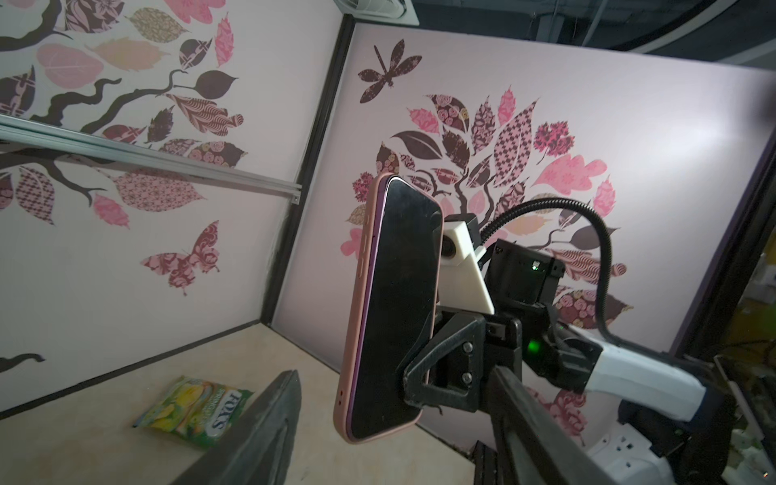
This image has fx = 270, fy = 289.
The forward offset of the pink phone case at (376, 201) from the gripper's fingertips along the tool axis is 3.8 inches.
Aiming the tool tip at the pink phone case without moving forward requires 0.3 inches left and 1.1 inches up.
